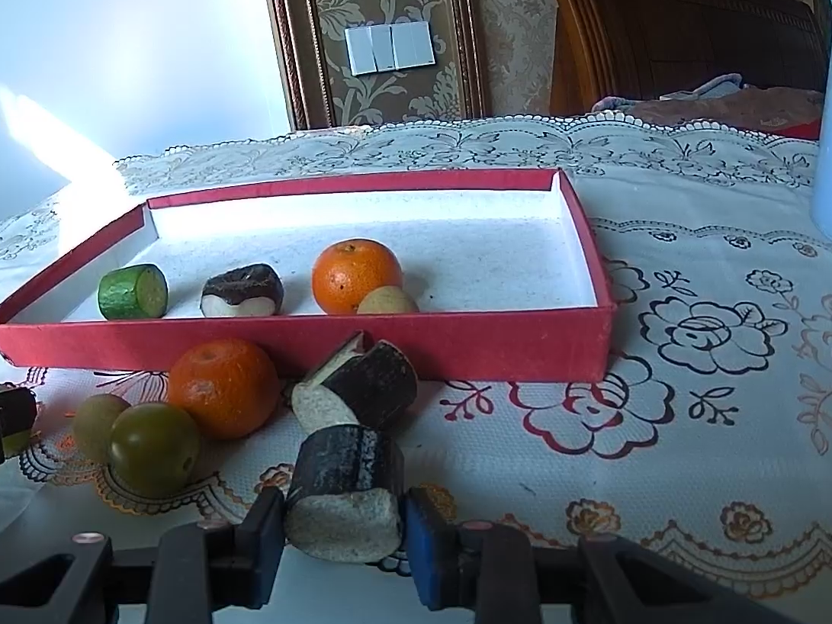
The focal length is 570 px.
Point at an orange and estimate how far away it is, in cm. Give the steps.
Location: (226, 382)
Edge pixels: (188, 351), (265, 421)
Size in pixels = sqrt((265 - 188)**2 + (421 - 351)**2) = 104 px
Actual size ~ 4.1 cm
Depth = focal length * actual size / size in pixels = 570 * 4.1 / 104 = 22.5 cm
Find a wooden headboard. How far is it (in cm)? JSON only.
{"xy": [645, 27], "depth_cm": 106.2}
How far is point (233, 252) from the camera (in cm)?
38.1
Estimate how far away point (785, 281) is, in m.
0.247
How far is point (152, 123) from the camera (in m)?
0.895
